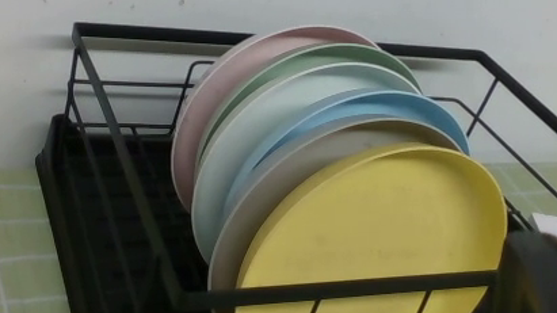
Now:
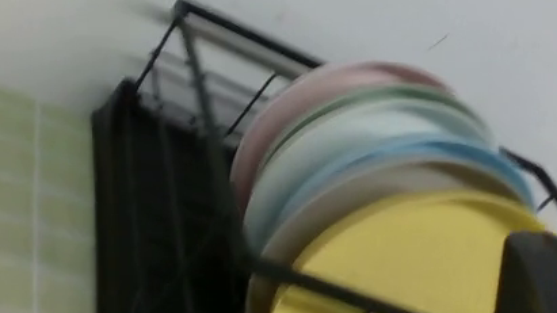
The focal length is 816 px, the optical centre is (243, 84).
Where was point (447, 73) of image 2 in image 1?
out of view
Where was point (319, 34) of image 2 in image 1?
[224, 8]
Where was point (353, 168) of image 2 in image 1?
[268, 167]
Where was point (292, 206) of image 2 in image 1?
[226, 217]
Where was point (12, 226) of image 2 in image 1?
out of view
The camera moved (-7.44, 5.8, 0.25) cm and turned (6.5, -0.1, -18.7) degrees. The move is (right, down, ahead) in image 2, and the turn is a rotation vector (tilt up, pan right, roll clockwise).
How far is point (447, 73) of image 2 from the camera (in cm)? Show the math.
In image 1: out of view, so can't triangulate
Depth by eye ≈ 79.4 cm
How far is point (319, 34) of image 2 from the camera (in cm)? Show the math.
In image 1: (224, 8)
Lens distortion: small
With the camera's turn undone = (224, 8) rotated by (-6.5, 0.1, 18.7) degrees = (236, 97)
Disparity in x = 236 - 319 = -83 px
Pixels from centre = 236 - 243 = -7 px
Depth = (focal length * move right - pixels from centre * move ahead) / disparity = (816 * (-7.44) - (-7) * 0.25) / (-83) = (-6071.04 - (-1.75)) / (-83) = -6069.29 / (-83) = 73.1 cm
